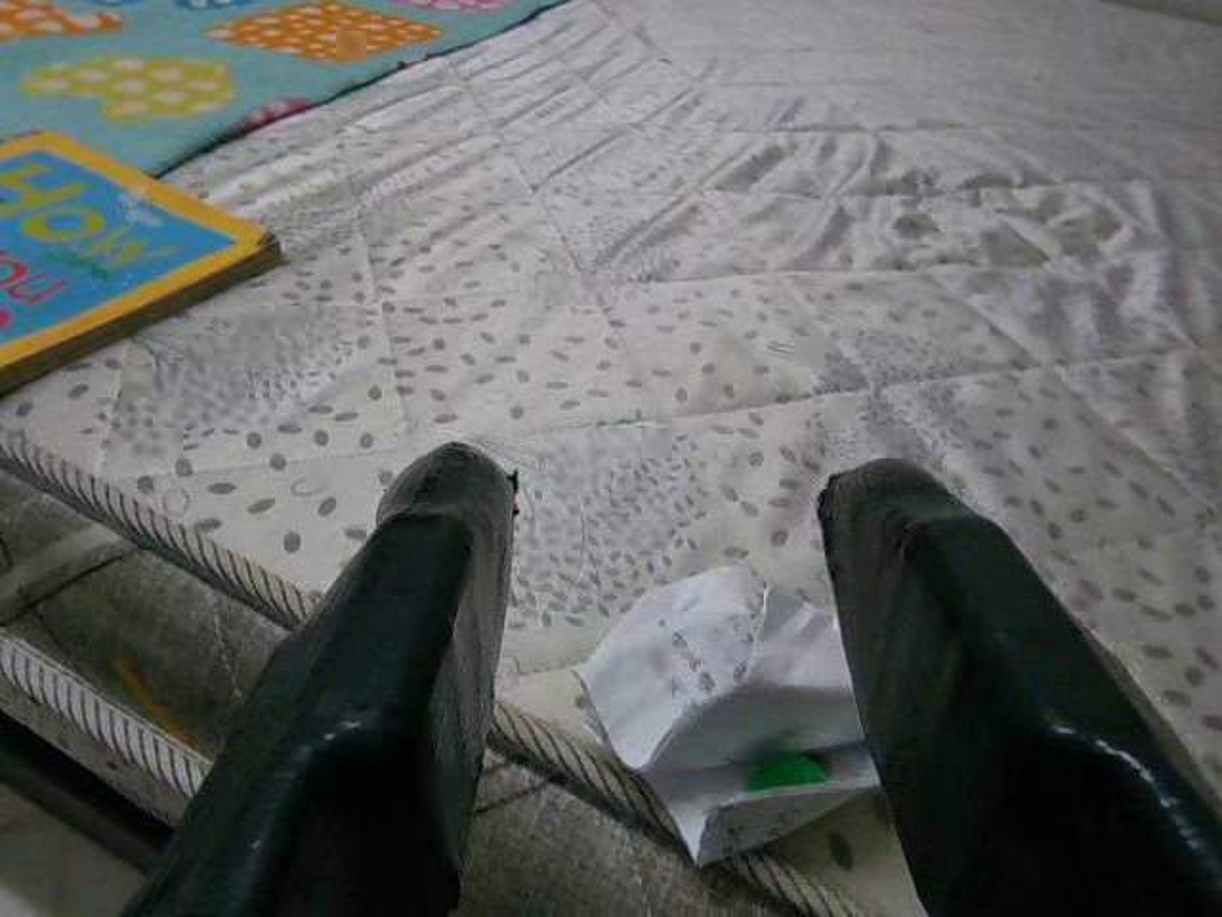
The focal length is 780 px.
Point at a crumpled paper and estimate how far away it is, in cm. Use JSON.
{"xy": [734, 707], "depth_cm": 17.9}
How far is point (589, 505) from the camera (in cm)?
27.1
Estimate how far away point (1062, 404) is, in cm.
34.6
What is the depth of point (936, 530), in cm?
7.5
